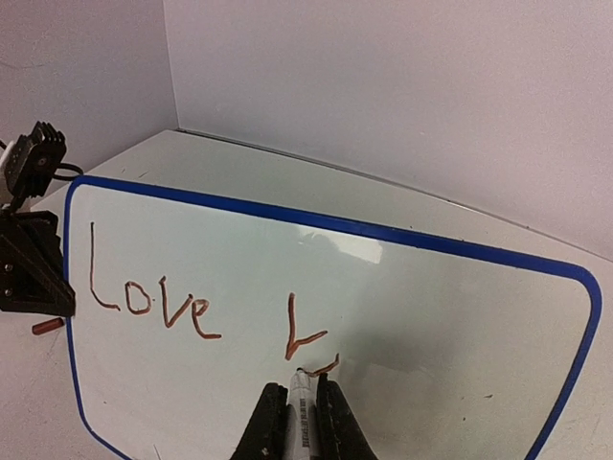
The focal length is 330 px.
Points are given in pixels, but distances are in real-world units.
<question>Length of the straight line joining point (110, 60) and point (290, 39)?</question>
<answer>41.0 centimeters.</answer>
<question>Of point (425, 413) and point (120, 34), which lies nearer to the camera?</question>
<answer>Point (425, 413).</answer>
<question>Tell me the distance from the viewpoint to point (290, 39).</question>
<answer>54.5 centimeters.</answer>
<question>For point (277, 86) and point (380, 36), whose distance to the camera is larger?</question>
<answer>Point (277, 86).</answer>
